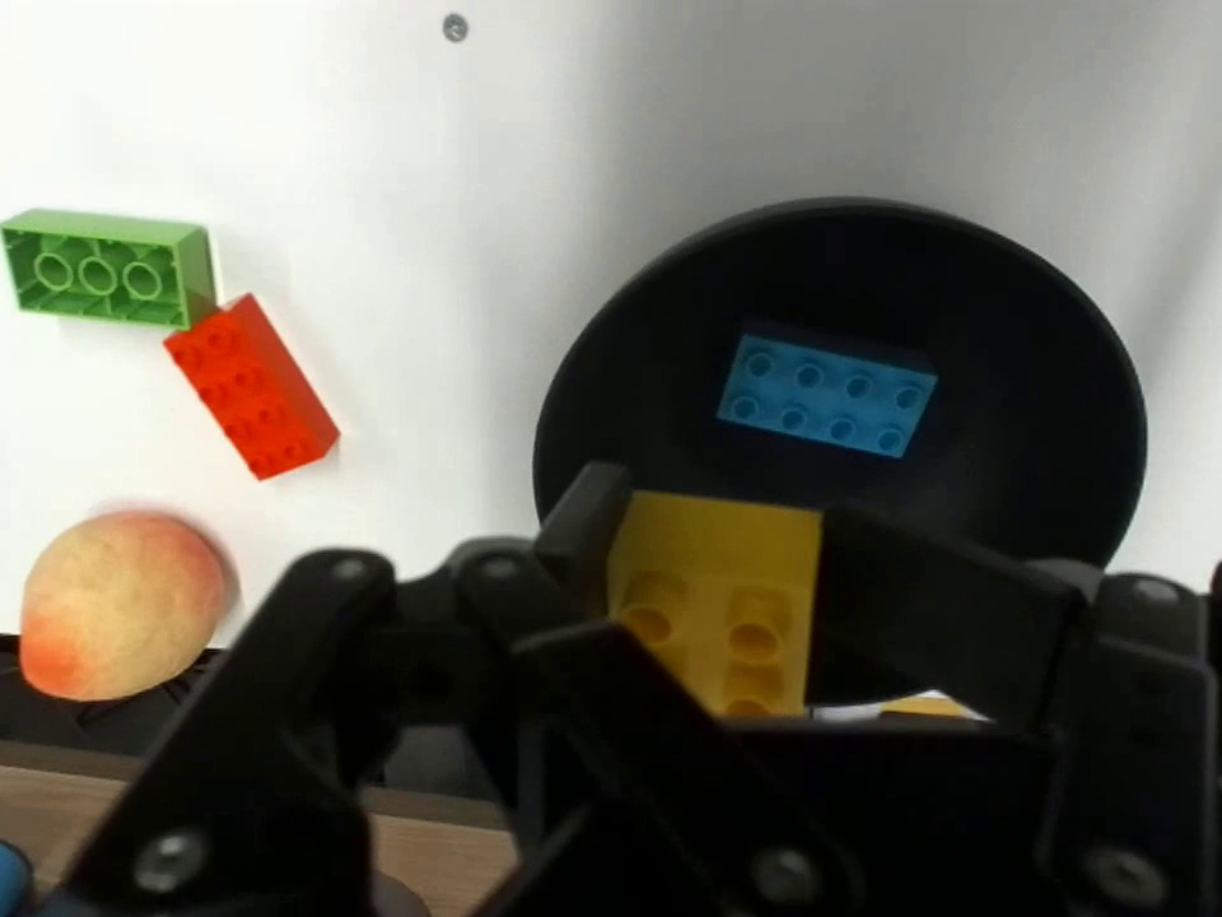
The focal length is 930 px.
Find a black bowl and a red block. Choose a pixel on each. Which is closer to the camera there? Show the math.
Black bowl: at (603, 381), depth: about 30.4 cm
Red block: at (257, 389), depth: about 34.4 cm
Comparison: 30.4 < 34.4
Closer: black bowl
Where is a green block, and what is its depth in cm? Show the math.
Pixel: (108, 270)
Edge pixels: (5, 258), (212, 280)
Span in pixels = sqrt((212 - 5)^2 + (280 - 258)^2) = 208 px
True span: about 7.1 cm
Distance from the camera = focal length * true span / span in pixels = 930 * 7.1 / 208 = 31.7 cm
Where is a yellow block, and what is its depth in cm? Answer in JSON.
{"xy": [724, 599], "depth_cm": 14.4}
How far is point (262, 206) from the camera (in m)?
0.328
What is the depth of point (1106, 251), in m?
0.291
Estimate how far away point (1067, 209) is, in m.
0.287
